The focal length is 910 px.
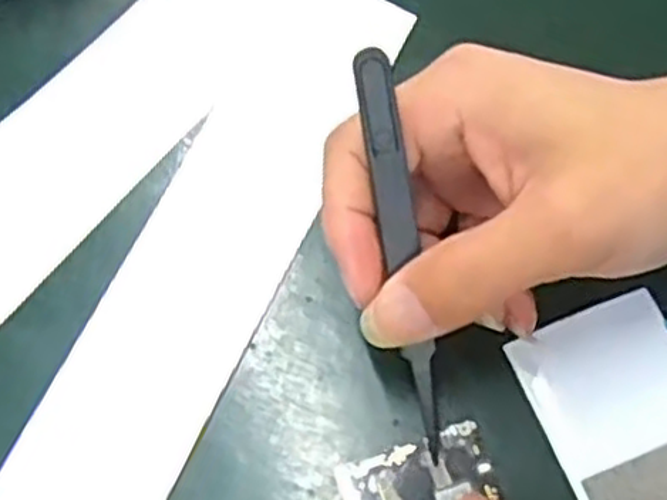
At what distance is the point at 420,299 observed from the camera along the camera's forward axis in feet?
0.74

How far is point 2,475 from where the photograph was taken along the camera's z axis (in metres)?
0.27

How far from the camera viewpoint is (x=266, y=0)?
326 mm

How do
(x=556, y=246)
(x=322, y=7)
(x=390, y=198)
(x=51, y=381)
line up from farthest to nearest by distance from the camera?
(x=322, y=7)
(x=51, y=381)
(x=390, y=198)
(x=556, y=246)

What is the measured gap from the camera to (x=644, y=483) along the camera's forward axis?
253 millimetres

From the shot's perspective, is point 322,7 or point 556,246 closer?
point 556,246

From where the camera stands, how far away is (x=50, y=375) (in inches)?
11.29

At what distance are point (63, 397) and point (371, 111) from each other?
134 millimetres

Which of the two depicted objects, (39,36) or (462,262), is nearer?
(462,262)

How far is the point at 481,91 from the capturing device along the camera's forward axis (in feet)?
0.75

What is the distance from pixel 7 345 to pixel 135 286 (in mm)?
43

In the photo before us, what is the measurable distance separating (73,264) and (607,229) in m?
0.17

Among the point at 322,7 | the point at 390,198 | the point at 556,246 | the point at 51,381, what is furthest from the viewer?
the point at 322,7

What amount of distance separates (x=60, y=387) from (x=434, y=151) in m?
0.14

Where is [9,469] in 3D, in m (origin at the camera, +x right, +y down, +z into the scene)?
(-0.096, 0.065, 0.271)

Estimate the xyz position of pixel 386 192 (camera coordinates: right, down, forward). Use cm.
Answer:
(1.4, -1.5, 23.5)

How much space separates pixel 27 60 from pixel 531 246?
0.21m

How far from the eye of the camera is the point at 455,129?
23.0 centimetres

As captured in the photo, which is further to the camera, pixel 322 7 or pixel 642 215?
pixel 322 7

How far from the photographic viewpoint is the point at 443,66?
0.767 feet

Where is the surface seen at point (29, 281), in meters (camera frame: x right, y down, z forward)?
(-0.097, 0.010, 0.293)

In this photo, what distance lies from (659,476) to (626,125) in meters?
0.10

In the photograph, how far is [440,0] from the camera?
0.35m
